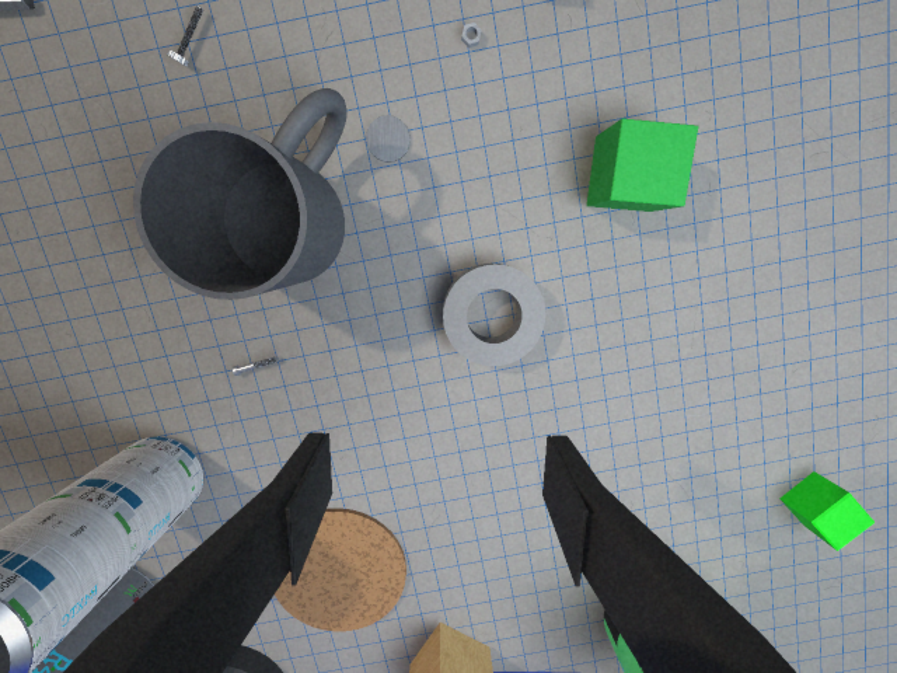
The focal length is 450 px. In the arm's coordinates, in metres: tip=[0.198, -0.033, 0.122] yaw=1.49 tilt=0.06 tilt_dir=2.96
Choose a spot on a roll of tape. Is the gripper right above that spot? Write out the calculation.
Roll of tape: at (513, 335)
Where the gripper would land: (438, 366)
Offset right in the picture ≈ 0.044 m
Offset up in the picture ≈ 0.025 m
Picture right, in the arm's axes = (cos(yaw), sin(yaw)) = (cos(1.49), sin(1.49)) = (0.081, 0.997)
Picture up, in the arm's axes = (-sin(yaw), cos(yaw)) = (-0.997, 0.081)
Move = offset right × picture right + offset up × picture up = 0.044 × (0.081, 0.997) + 0.025 × (-0.997, 0.081) = (-0.021, 0.046) m
New position = tip + move = (0.198, -0.033) + (-0.021, 0.046) = (0.177, 0.013) m
Length of the move = √((-0.021)² + 0.046²) = 0.051 m
Lined up (within 0.02 m)? 0.051 ≥ 0.02, so no
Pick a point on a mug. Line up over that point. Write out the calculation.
Mug: at (243, 204)
Where the gripper would land: (438, 366)
Offset right in the picture ≈ -0.113 m
Offset up in the picture ≈ 0.096 m
Picture right, in the arm's axes = (cos(yaw), sin(yaw)) = (cos(1.49), sin(1.49)) = (0.081, 0.997)
Picture up, in the arm's axes = (-sin(yaw), cos(yaw)) = (-0.997, 0.081)
Move = offset right × picture right + offset up × picture up = -0.113 × (0.081, 0.997) + 0.096 × (-0.997, 0.081) = (-0.105, -0.105) m
New position = tip + move = (0.198, -0.033) + (-0.105, -0.105) = (0.093, -0.138) m
Length of the move = √((-0.105)² + (-0.105)²) = 0.148 m
Lined up to begin with (within 0.02 m)? 0.148 ≥ 0.02, so no
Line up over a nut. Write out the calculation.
Nut: at (473, 28)
Where the gripper would land: (438, 366)
Offset right in the picture ≈ 0.017 m
Offset up in the picture ≈ 0.190 m
Picture right, in the arm's axes = (cos(yaw), sin(yaw)) = (cos(1.49), sin(1.49)) = (0.081, 0.997)
Picture up, in the arm's axes = (-sin(yaw), cos(yaw)) = (-0.997, 0.081)
Move = offset right × picture right + offset up × picture up = 0.017 × (0.081, 0.997) + 0.190 × (-0.997, 0.081) = (-0.188, 0.032) m
New position = tip + move = (0.198, -0.033) + (-0.188, 0.032) = (0.010, -0.001) m
Length of the move = √((-0.188)² + 0.032²) = 0.191 m
Lined up to begin with (within 0.02 m)? 0.191 ≥ 0.02, so no
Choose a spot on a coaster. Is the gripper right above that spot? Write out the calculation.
Coaster: at (346, 574)
Where the gripper would land: (438, 366)
Offset right in the picture ≈ -0.060 m
Offset up in the picture ≈ -0.146 m
Picture right, in the arm's axes = (cos(yaw), sin(yaw)) = (cos(1.49), sin(1.49)) = (0.081, 0.997)
Picture up, in the arm's axes = (-sin(yaw), cos(yaw)) = (-0.997, 0.081)
Move = offset right × picture right + offset up × picture up = -0.060 × (0.081, 0.997) + (-0.146) × (-0.997, 0.081) = (0.141, -0.072) m
New position = tip + move = (0.198, -0.033) + (0.141, -0.072) = (0.339, -0.105) m
Length of the move = √(0.141² + (-0.072)²) = 0.158 m
Lined up (within 0.02 m)? 0.158 ≥ 0.02, so no
